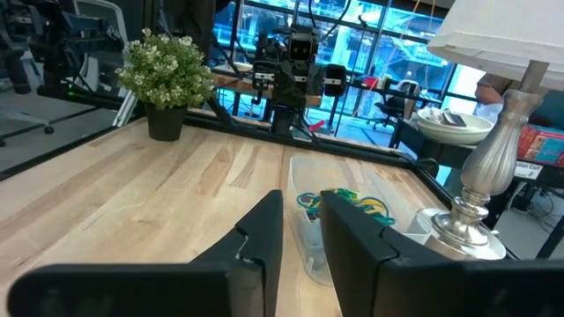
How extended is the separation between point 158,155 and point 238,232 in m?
0.529

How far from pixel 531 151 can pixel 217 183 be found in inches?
59.53

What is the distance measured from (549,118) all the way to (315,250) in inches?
66.08

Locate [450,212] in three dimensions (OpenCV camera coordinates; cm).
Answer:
(26.7, 8.7, 44.5)

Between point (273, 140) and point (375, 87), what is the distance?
13.259 ft

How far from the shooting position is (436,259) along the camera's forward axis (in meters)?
0.061

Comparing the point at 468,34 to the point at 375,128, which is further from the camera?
the point at 375,128

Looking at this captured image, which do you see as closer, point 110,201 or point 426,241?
point 110,201

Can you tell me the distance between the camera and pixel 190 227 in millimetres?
369

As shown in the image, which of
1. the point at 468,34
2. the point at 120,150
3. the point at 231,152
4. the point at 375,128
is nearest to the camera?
the point at 468,34

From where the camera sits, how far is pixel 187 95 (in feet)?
1.785

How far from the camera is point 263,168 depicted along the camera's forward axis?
591 mm

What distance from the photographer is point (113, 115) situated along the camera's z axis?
71.3 cm

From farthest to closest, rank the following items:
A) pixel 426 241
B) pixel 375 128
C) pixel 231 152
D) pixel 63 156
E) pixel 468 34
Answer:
pixel 375 128
pixel 231 152
pixel 63 156
pixel 426 241
pixel 468 34

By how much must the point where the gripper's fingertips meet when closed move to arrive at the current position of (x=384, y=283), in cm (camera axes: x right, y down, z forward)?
(1.1, 0.8, -4.9)

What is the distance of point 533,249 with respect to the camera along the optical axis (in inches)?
86.03

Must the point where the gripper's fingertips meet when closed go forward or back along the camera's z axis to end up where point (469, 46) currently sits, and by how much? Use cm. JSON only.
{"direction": "forward", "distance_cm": 19.0}

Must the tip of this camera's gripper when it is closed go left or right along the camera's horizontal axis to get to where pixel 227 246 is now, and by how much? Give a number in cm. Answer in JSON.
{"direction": "left", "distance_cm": 2.2}

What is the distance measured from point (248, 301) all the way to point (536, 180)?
1.720m

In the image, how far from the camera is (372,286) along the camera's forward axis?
2.56 inches

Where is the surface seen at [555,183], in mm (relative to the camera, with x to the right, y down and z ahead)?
(1255, 122, 1290)

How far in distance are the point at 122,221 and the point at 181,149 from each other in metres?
0.265

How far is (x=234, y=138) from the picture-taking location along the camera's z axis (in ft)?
2.390

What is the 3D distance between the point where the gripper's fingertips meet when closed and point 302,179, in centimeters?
47.5

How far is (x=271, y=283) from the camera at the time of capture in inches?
2.72

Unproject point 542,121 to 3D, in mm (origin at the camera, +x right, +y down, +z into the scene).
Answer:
(1303, -178, 1406)
